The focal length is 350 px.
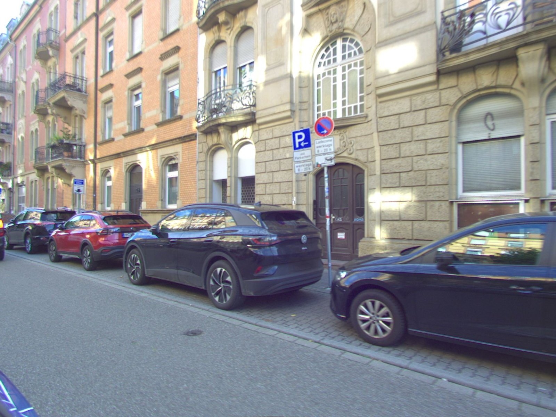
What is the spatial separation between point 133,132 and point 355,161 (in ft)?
35.3

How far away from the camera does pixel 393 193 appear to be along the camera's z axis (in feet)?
24.9

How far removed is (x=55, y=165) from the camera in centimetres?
1841

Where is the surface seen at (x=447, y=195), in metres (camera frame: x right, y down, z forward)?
(3.35, -0.24, 6.93)

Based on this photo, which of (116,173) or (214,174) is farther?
(116,173)

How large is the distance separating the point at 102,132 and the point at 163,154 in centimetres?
619

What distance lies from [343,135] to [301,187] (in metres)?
1.72

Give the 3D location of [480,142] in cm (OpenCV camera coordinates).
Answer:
(398, -127, 689)

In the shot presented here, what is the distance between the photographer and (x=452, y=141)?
6.91 meters

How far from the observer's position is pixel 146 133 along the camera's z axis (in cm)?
1461

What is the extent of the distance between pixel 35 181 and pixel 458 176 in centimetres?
2753

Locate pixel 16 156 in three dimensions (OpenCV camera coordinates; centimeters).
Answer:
(-2146, -415, 2807)

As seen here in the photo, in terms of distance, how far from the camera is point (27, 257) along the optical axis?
39.4 ft

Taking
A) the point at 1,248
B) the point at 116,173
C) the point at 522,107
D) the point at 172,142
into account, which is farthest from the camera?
the point at 116,173

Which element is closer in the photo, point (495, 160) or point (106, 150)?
point (495, 160)

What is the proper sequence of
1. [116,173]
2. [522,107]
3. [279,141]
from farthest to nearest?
[116,173], [279,141], [522,107]

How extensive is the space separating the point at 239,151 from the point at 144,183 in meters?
5.60

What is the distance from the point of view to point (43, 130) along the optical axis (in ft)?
76.4

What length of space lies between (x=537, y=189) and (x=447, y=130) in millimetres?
1862

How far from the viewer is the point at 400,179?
7.51 m

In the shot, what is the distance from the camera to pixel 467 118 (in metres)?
6.95

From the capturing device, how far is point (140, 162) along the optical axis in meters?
14.9

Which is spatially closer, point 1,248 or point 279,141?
point 279,141
